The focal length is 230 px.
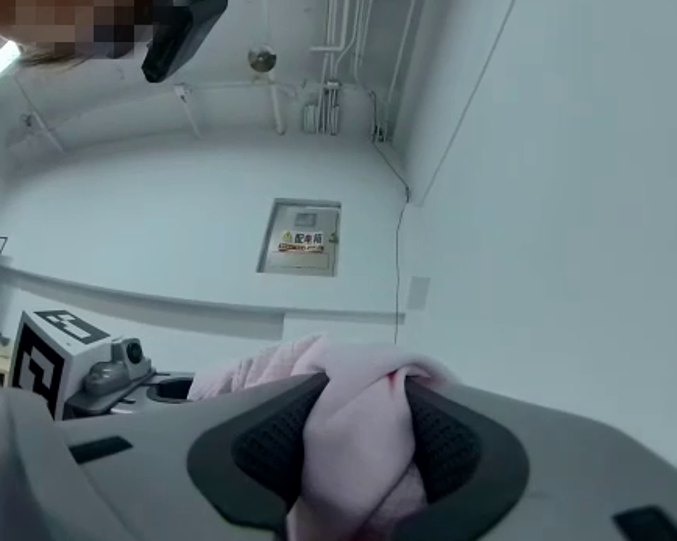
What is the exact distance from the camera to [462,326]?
0.800 m

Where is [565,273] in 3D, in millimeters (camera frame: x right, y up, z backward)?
(487, -16, -374)

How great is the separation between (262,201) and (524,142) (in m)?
1.423

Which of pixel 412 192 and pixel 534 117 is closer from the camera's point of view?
pixel 534 117

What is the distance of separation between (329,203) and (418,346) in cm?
102.6

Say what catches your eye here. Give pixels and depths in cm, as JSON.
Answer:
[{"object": "small white sign box", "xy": [308, 236], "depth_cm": 141.3}]

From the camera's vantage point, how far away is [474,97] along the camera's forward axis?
66.6 centimetres

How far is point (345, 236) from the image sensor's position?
1.389 metres

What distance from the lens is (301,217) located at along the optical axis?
4.794ft

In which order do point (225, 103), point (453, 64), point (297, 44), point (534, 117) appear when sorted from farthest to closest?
1. point (225, 103)
2. point (297, 44)
3. point (453, 64)
4. point (534, 117)

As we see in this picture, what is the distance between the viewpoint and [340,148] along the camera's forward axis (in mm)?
1689

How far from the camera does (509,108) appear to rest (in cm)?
50.0

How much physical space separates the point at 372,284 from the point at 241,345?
2.642 ft

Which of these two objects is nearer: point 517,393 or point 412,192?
point 517,393

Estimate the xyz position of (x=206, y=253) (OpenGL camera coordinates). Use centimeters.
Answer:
(-78.8, 9.3, -132.4)

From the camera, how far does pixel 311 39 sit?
1.147m

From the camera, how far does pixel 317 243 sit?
139.3cm

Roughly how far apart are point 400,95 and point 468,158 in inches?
42.07
